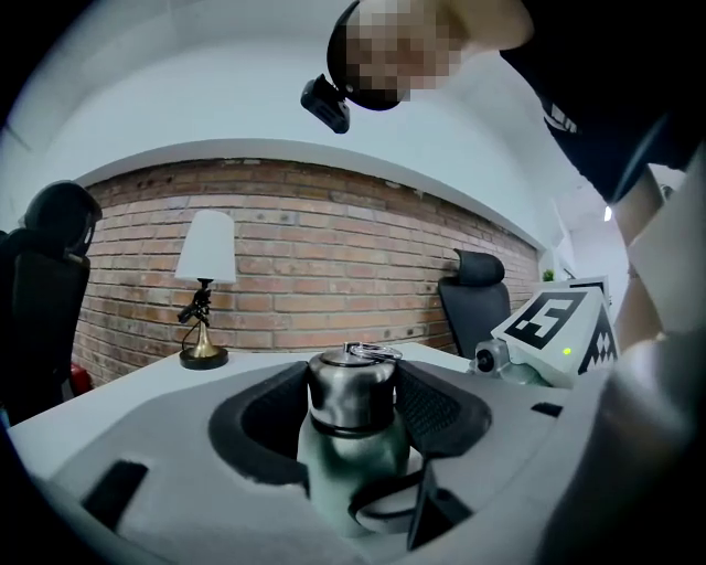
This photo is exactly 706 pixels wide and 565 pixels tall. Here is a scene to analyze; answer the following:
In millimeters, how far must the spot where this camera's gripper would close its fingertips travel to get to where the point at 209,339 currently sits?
469

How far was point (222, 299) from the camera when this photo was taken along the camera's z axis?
45.5cm

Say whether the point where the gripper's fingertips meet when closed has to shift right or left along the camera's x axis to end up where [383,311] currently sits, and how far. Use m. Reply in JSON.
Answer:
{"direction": "right", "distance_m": 0.103}

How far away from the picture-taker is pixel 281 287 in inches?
20.64

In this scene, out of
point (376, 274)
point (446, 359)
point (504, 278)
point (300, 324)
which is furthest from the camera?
point (504, 278)

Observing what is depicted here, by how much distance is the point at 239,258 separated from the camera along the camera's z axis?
1.601ft

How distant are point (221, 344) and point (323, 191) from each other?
671 mm

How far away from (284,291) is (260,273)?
3.96 inches

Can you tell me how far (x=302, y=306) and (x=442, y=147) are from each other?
3.413 ft

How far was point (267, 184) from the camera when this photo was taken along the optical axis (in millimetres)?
538

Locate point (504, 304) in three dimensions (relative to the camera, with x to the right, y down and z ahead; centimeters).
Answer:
(80.1, 11.3, 70.4)

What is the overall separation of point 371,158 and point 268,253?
0.512 meters

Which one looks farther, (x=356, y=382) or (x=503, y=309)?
(x=503, y=309)

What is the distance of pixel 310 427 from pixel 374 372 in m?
0.057

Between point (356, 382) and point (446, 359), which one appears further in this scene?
point (446, 359)

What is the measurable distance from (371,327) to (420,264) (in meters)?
0.361

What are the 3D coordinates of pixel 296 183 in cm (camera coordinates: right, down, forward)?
(-23.0, -39.0, 57.4)

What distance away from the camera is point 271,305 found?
0.508 metres

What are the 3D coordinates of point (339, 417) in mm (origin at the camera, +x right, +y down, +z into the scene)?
(-9, 75, 77)

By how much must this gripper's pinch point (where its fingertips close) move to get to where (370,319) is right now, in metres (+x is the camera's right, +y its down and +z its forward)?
(0.050, 0.085, 0.504)

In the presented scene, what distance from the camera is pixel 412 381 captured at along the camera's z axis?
7.5 cm

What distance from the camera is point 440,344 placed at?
72.1 cm

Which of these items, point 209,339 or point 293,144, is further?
point 293,144

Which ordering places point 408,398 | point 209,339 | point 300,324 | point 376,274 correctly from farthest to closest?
point 376,274 → point 300,324 → point 209,339 → point 408,398

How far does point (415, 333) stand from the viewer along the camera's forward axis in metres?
0.674

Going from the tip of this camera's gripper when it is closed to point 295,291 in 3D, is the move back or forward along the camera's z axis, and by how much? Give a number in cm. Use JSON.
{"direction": "forward", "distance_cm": 42.7}

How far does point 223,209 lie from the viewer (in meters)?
0.480
